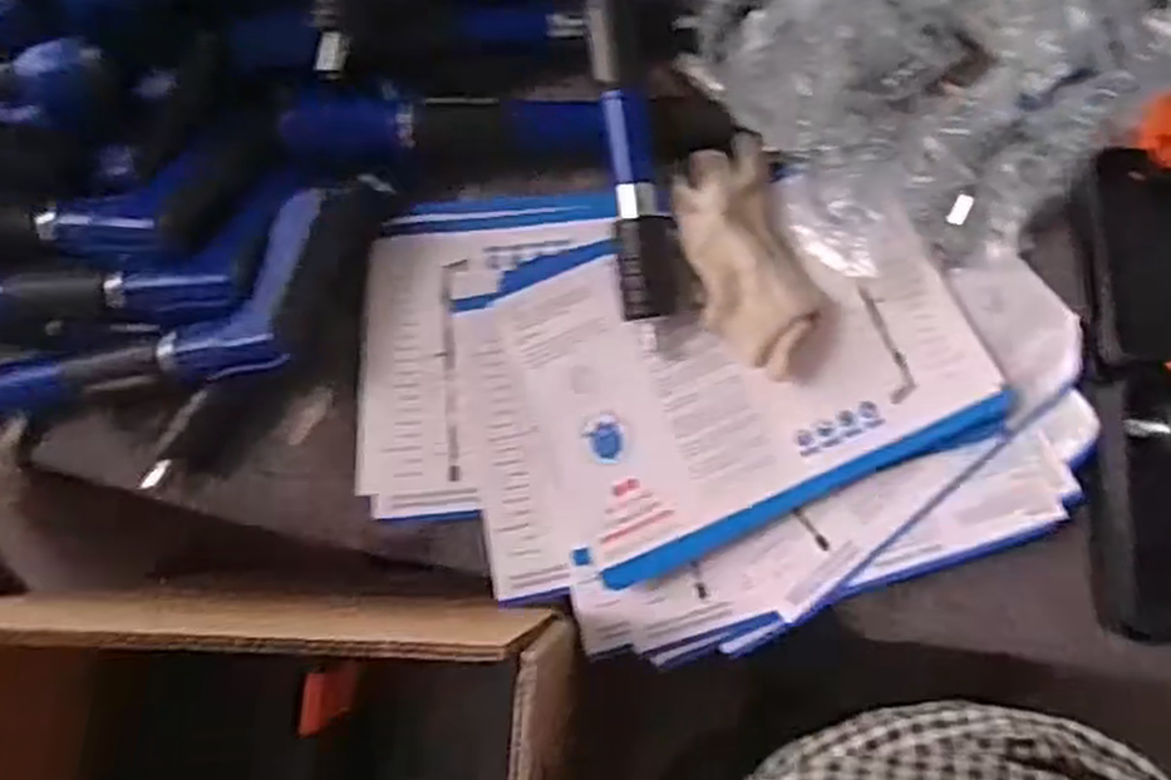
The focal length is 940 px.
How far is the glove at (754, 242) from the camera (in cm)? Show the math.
Opposite edges: (697, 151), (786, 375)
Real span: about 14.6 cm
Apparent span = sqrt((786 - 697)^2 + (375 - 151)^2) = 241 px
Distance from the camera = focal length * real span / apparent span = 940 * 14.6 / 241 = 56.9 cm
